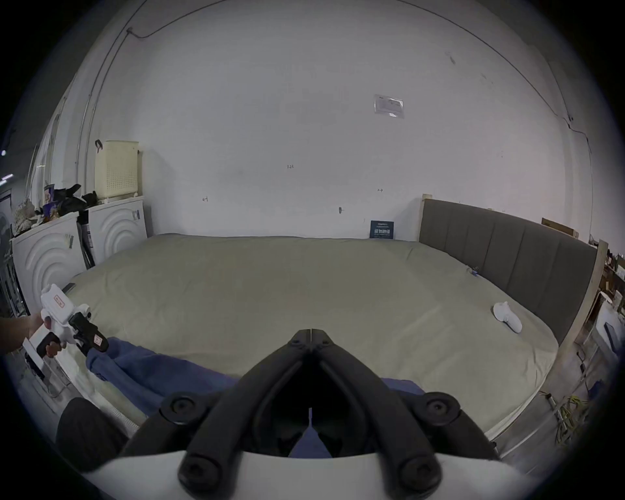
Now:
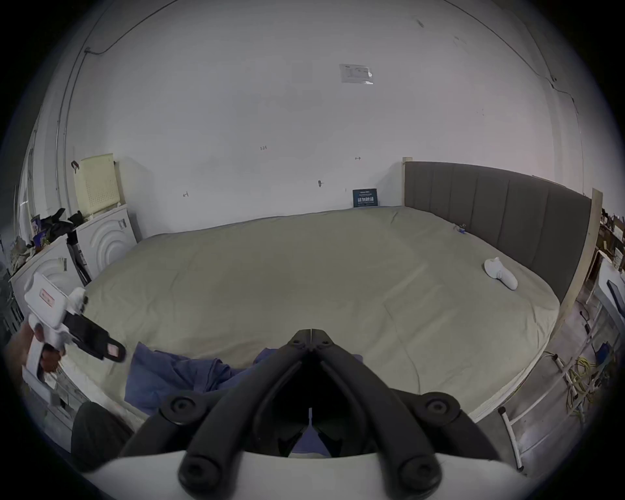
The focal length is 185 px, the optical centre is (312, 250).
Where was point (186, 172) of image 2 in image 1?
[209, 177]
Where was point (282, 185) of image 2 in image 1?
[303, 206]
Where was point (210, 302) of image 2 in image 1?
[226, 317]
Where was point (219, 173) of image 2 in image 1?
[242, 185]
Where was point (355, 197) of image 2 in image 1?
[373, 228]
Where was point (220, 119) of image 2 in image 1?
[251, 131]
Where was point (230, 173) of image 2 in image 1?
[254, 186]
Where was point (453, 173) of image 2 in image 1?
[471, 216]
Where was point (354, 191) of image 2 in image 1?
[372, 222]
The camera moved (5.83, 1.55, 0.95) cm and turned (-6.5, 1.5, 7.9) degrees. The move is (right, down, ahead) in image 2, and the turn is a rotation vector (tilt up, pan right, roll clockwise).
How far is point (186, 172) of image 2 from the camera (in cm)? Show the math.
In image 1: (209, 177)
Lens distortion: too large to triangulate
Estimated depth ≈ 106.0 cm
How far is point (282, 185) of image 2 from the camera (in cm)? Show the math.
In image 1: (303, 206)
Lens distortion: small
Corrected for the turn = (303, 206) rotated by (6.5, -1.5, -7.9) degrees = (290, 185)
Shift in x = 290 − 282 = 8 px, too small to triangulate
Estimated depth ≈ 116.6 cm
